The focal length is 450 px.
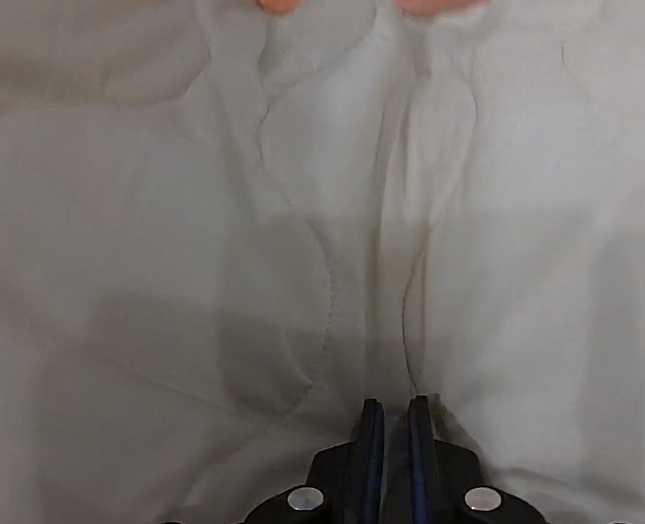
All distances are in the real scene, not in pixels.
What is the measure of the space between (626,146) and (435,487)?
129mm

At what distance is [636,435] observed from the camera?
0.092m

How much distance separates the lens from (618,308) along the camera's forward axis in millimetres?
109

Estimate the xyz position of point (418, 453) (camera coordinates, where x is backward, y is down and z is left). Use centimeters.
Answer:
(-9.0, 4.2, -2.0)

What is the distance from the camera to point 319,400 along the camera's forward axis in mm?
131

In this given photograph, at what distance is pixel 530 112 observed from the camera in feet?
0.490

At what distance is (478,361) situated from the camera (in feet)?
0.414

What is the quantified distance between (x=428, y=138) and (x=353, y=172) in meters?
0.033

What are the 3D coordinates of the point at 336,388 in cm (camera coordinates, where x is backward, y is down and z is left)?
(-13.3, 3.8, -0.4)

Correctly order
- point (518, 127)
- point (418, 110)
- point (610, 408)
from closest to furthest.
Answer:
point (610, 408), point (518, 127), point (418, 110)

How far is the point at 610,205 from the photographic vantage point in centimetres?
12.1

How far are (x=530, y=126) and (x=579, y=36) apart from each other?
64 millimetres

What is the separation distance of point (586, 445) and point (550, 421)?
0.013 m

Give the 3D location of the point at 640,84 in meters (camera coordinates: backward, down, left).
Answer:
(-0.134, -0.073, -0.120)

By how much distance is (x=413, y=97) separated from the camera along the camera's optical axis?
17.7 centimetres

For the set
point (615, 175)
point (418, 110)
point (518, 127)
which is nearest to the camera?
point (615, 175)

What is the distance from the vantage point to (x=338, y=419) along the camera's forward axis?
13.0 centimetres

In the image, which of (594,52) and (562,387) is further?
(594,52)

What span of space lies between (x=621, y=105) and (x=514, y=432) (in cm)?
12.5

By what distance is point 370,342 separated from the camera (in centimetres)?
14.0

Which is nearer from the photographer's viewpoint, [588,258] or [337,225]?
[588,258]

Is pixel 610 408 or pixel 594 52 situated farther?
pixel 594 52

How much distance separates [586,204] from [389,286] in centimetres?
7.0
